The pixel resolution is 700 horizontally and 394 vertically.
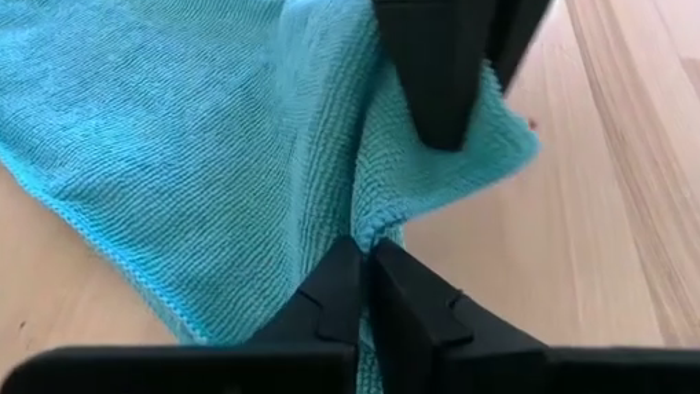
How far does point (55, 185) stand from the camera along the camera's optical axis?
15.4cm

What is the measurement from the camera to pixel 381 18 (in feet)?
0.33

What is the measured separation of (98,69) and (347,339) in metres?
0.19

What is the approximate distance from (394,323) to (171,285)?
87 mm

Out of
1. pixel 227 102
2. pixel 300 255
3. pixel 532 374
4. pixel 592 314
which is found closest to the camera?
pixel 532 374

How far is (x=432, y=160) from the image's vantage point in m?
0.11

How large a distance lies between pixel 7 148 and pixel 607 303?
0.22 meters

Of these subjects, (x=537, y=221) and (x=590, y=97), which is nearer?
(x=537, y=221)

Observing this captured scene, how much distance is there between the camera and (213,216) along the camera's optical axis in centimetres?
15.4

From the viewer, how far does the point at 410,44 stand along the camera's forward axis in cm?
9.8

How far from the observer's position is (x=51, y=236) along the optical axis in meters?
0.15

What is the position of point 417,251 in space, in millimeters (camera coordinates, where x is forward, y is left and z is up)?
(154, -23, -18)

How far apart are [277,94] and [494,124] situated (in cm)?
10.3

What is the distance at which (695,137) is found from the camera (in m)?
0.19

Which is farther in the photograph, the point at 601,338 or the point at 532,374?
the point at 601,338

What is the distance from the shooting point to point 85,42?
0.651 feet

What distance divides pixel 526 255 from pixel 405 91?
0.268ft

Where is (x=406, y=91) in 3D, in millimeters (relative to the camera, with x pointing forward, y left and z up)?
(106, -13, 25)

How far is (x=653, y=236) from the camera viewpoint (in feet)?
0.54

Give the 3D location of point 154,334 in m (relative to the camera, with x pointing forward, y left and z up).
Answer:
(0.133, 0.060, -0.042)

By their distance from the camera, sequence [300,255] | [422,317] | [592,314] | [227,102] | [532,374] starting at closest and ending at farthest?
[532,374], [422,317], [300,255], [592,314], [227,102]

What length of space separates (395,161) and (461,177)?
0.02 meters

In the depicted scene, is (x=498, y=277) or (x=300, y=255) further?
(x=498, y=277)
